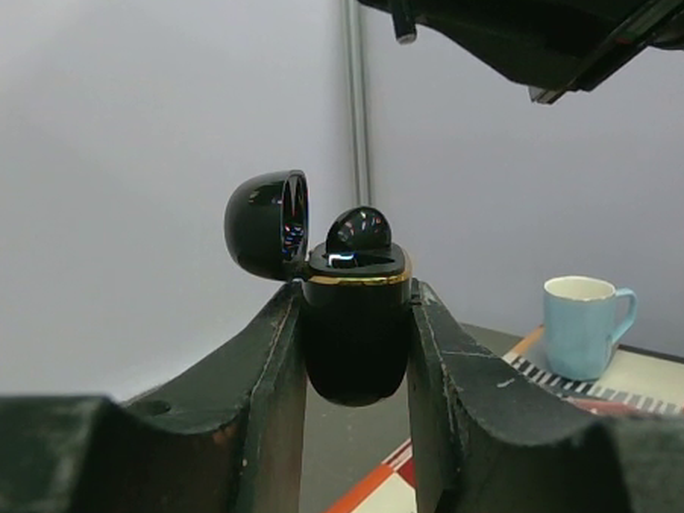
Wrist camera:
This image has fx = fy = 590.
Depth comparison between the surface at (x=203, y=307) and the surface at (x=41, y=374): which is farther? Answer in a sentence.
Looking at the surface at (x=203, y=307) and the surface at (x=41, y=374), the one further back is the surface at (x=203, y=307).
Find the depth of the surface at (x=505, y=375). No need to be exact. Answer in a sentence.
The surface at (x=505, y=375) is at a depth of 9 cm.
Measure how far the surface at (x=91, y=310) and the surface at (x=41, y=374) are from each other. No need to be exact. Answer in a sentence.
The estimated distance from the surface at (x=41, y=374) to the surface at (x=91, y=310) is 9 cm.
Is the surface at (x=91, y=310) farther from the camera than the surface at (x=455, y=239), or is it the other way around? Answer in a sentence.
Checking the surface at (x=91, y=310) against the surface at (x=455, y=239), the farther from the camera turns out to be the surface at (x=455, y=239).
